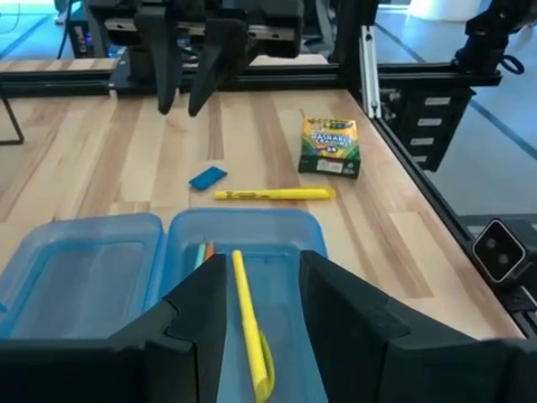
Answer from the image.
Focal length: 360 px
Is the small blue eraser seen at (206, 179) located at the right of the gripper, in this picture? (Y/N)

N

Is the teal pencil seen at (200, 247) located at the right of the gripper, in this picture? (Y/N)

N

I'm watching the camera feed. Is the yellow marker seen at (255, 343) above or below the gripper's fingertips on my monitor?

below

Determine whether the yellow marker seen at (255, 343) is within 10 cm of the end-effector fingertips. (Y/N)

N

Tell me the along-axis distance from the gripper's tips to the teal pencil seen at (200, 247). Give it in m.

0.226

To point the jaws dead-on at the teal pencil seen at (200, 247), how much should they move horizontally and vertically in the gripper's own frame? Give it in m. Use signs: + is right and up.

-0.038, -0.107

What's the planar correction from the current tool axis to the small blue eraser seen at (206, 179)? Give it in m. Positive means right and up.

-0.038, -0.067

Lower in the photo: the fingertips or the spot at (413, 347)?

the spot at (413, 347)

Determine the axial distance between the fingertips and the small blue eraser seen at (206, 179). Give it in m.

0.333

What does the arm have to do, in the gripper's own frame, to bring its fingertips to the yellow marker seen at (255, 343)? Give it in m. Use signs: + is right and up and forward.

0.010, -0.137, 0.126

